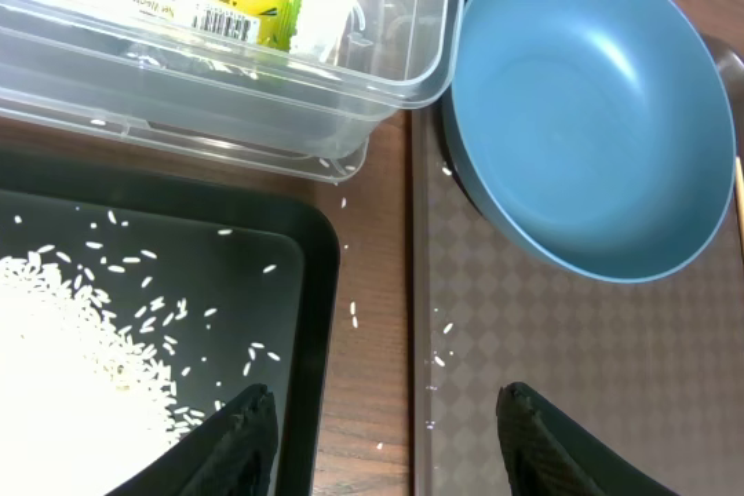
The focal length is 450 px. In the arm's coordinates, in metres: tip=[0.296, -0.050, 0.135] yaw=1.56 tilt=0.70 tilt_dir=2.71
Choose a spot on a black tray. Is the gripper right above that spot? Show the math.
Black tray: pixel (274, 305)
Going straight down, the gripper lands at: (288, 360)
Error right in the picture ≈ -0.008 m
Error up in the picture ≈ 0.028 m
Picture right, in the arm's axes = (cos(yaw), sin(yaw)) = (cos(1.56), sin(1.56)) = (0.011, 1.000)
Picture up, in the arm's axes = (-sin(yaw), cos(yaw)) = (-1.000, 0.011)
Move = error right × picture right + error up × picture up = -0.008 × (0.011, 1.000) + 0.028 × (-1.000, 0.011) = (-0.028, -0.008) m
New position = tip + move = (0.296, -0.050) + (-0.028, -0.008) = (0.268, -0.058) m
Length of the move = √((-0.028)² + (-0.008)²) = 0.029 m
Lined up (within 0.02 m)? 0.029 ≥ 0.02, so no
